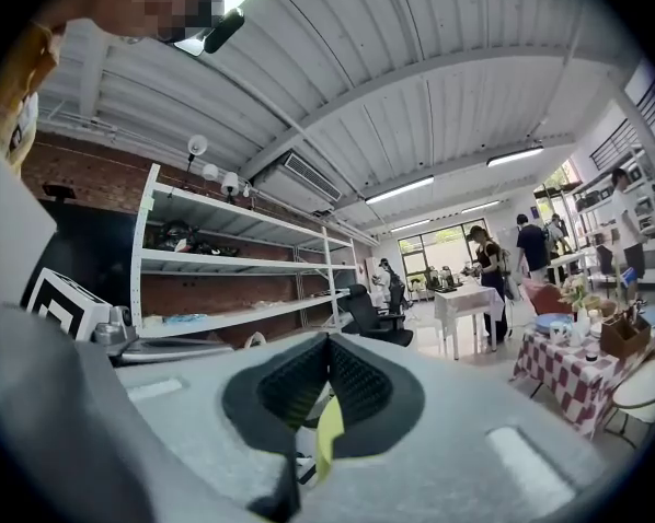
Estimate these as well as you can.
Calculate the distance from point (368, 195) to point (179, 209). [meters] Round it. Digits only.
3.1
Calculate the distance from point (220, 151) to point (447, 264). [meters] Round it. Digits only.
6.5
Calculate the distance from point (305, 259) to point (297, 195). [meters] Round it. Digits only.
1.1
In this image, which is closer: point (447, 264) or point (368, 195)?
point (368, 195)
Point (179, 209) is how far from the camera? [meters] Round it. Digits only.
1.0
Depth to point (305, 259), please. [meters] Round it. Digits only.
3.0
What distance separates point (220, 151) from the camera? [meters] Round it. Digits only.
1.7
Looking at this photo, what's the depth of point (297, 195)? [meters] Round it. Digits only.
2.5
